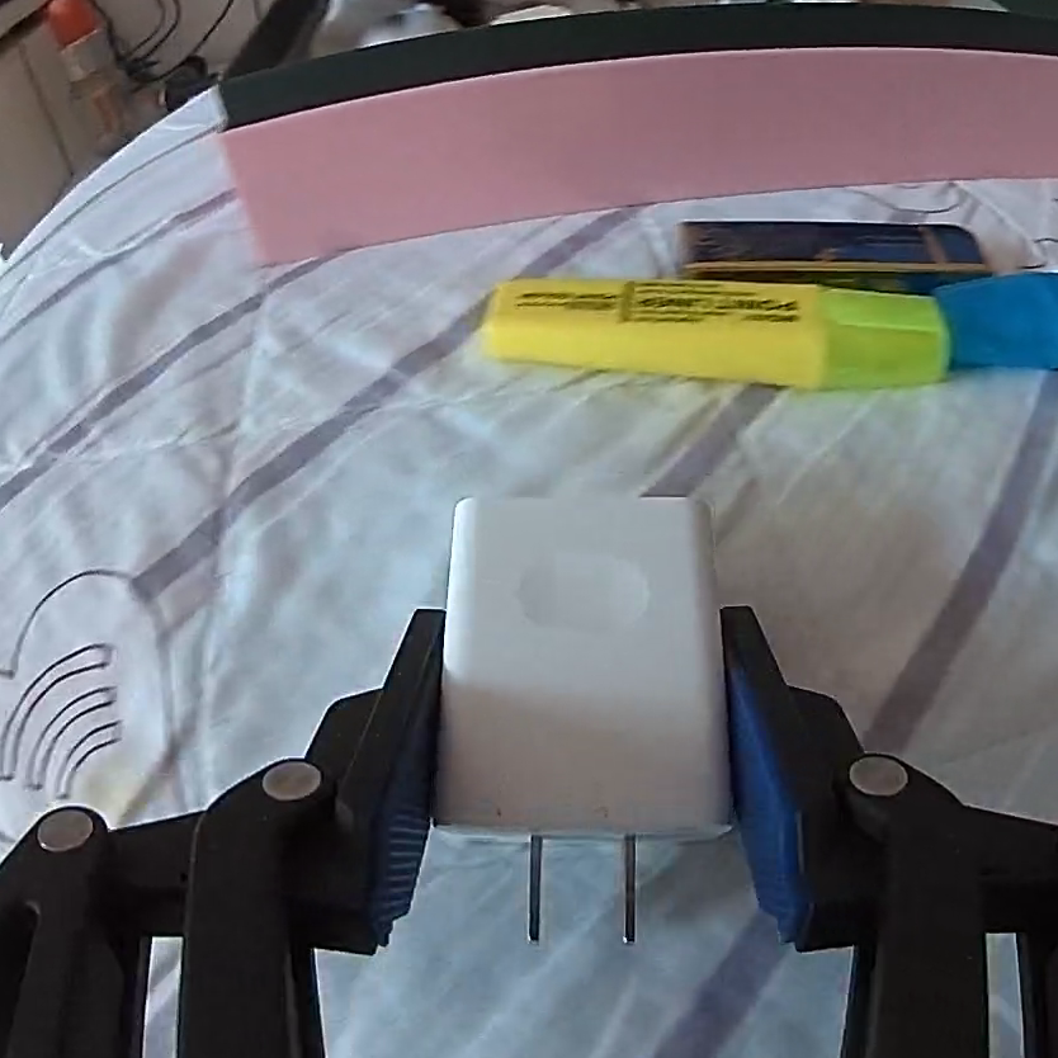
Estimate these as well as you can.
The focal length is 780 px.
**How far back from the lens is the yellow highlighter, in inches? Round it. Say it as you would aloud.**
six inches

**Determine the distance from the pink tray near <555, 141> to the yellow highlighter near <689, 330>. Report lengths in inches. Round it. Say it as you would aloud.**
three inches

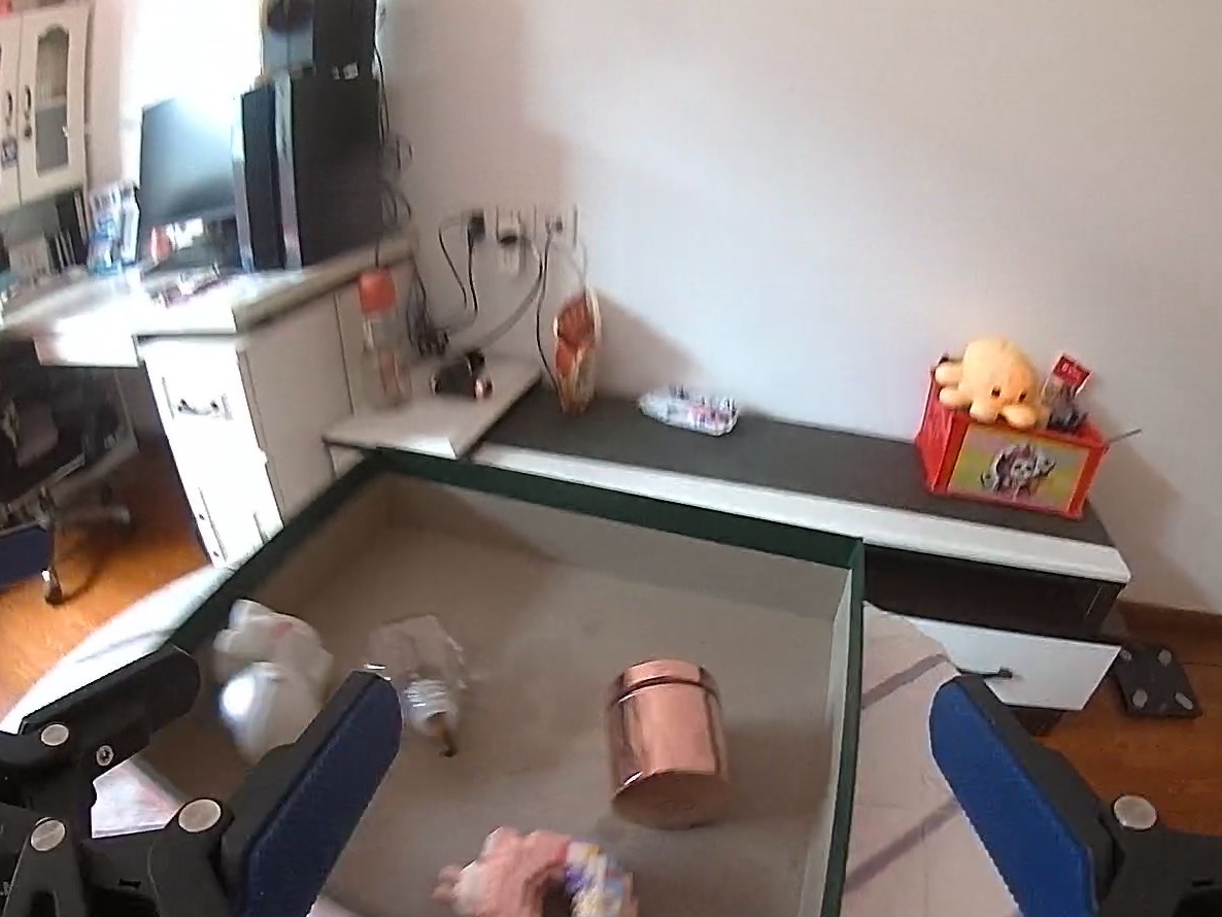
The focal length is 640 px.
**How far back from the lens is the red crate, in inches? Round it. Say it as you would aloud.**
forty inches

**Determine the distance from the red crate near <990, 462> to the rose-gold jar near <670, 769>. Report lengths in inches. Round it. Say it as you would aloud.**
forty inches

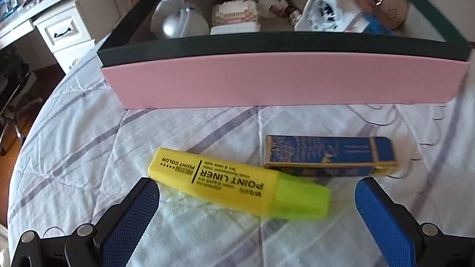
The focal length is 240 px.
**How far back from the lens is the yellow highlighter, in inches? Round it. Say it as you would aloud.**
five inches

